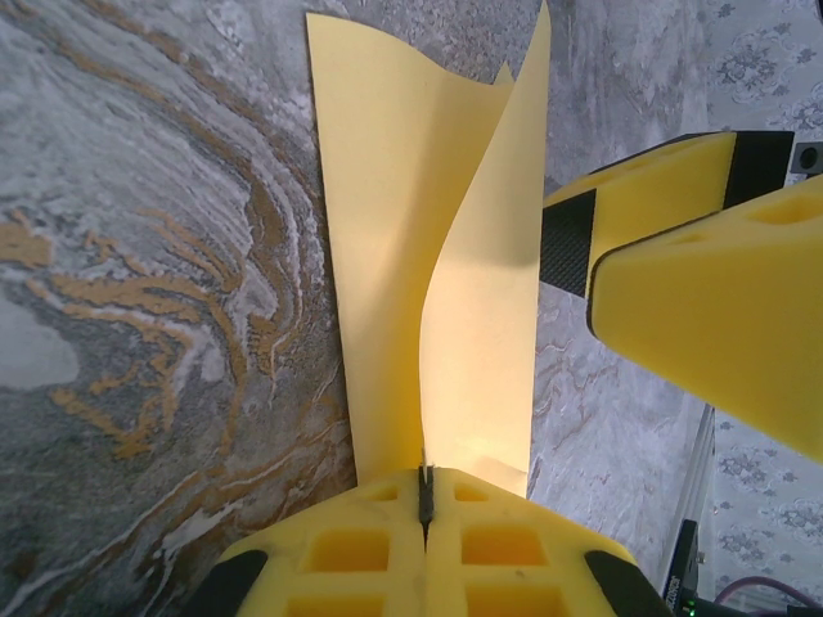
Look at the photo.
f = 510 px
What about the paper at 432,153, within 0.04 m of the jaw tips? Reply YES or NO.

NO

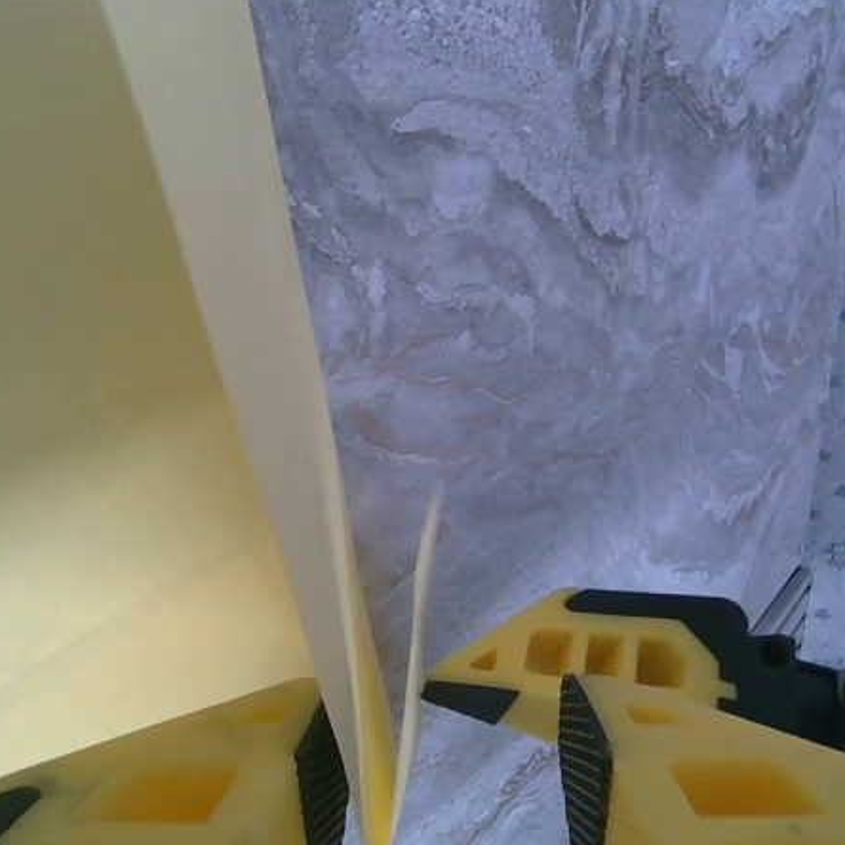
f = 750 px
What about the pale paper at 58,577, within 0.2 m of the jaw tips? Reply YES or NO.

YES

